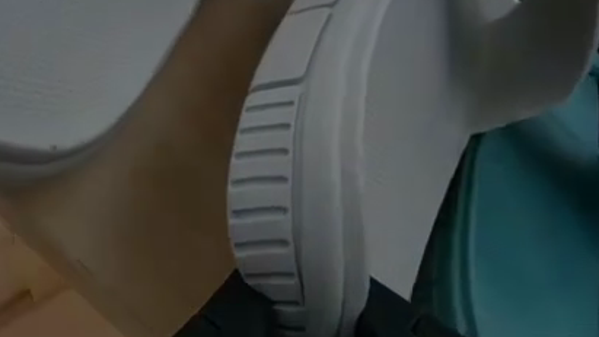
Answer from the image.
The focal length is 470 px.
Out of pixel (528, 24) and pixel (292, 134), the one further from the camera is pixel (528, 24).
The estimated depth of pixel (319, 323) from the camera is 0.079 metres.
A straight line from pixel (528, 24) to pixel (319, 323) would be 0.144 metres long.
